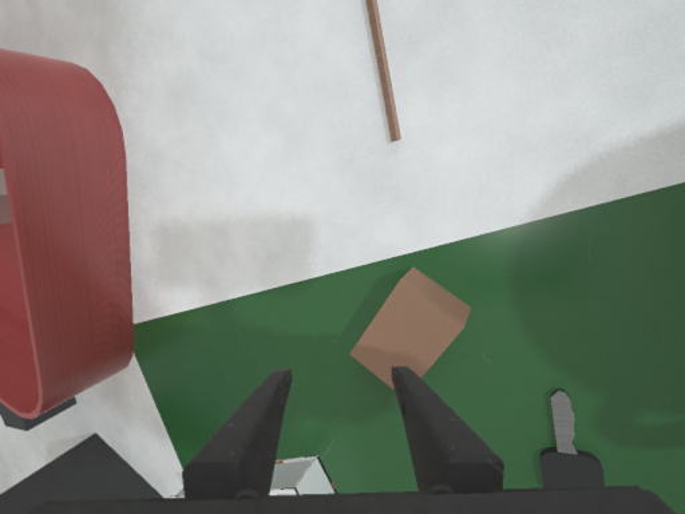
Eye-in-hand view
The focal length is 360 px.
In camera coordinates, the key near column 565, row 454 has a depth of 15.3 cm.
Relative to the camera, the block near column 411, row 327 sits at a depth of 15.1 cm.
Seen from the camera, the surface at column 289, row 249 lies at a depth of 19.5 cm.
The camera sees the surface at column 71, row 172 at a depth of 20.8 cm.
